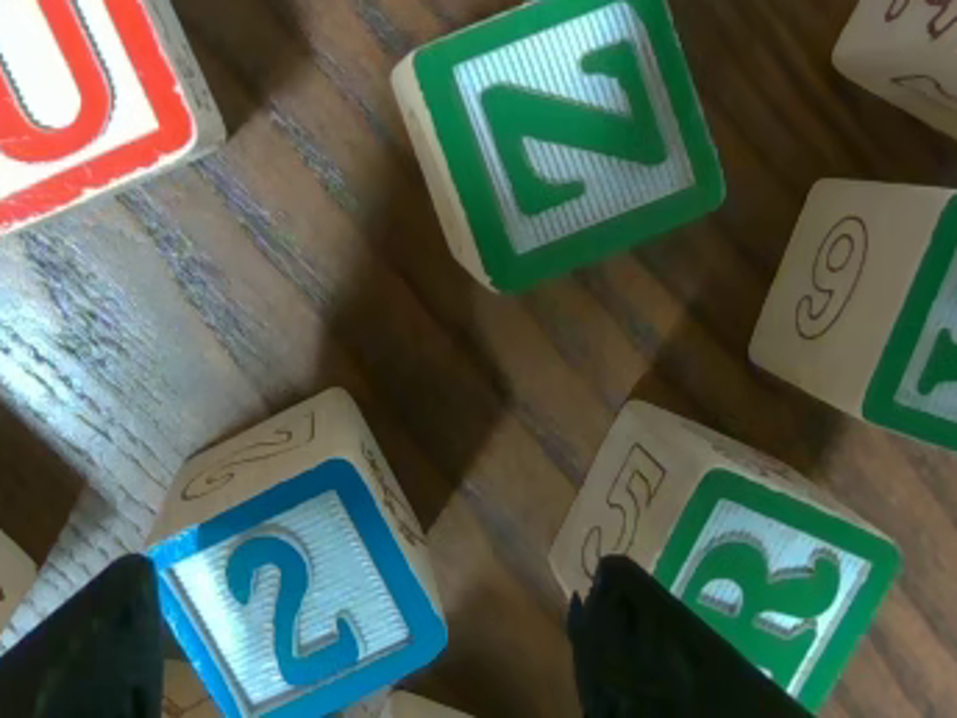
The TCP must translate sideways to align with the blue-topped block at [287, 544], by 8 mm to the left.
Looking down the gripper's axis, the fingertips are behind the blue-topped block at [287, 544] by 14 mm.
